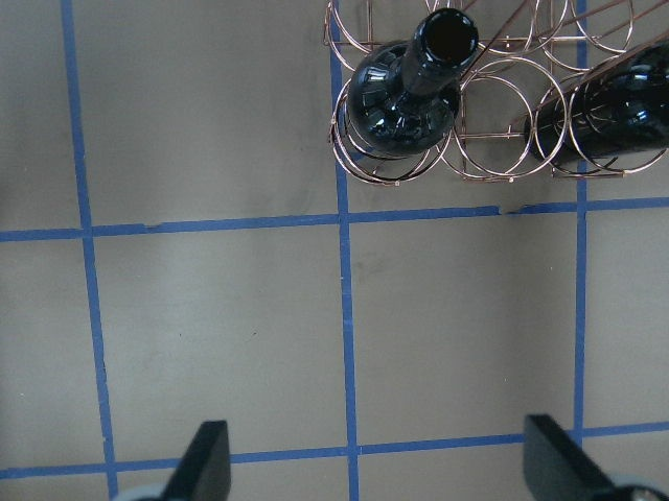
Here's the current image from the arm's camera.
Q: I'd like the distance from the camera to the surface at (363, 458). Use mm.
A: 498
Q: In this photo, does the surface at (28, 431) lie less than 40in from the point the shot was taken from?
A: Yes.
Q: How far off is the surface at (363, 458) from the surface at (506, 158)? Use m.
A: 0.34
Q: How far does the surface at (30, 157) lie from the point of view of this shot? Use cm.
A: 45
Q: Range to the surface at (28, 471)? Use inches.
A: 19
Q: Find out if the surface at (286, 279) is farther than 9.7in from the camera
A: Yes.
